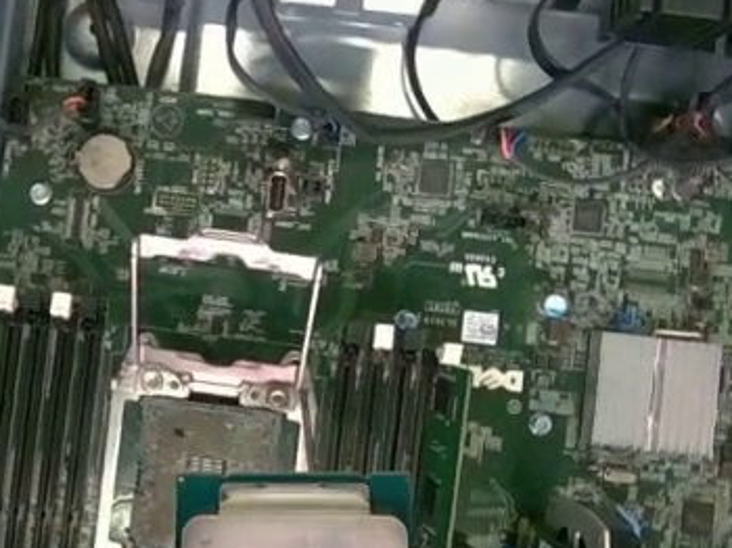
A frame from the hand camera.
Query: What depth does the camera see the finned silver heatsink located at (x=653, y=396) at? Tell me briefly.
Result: Around 294 mm.
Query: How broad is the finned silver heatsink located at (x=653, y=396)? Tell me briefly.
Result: Close to 46 mm.
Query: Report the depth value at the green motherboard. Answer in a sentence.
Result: It's 307 mm away.
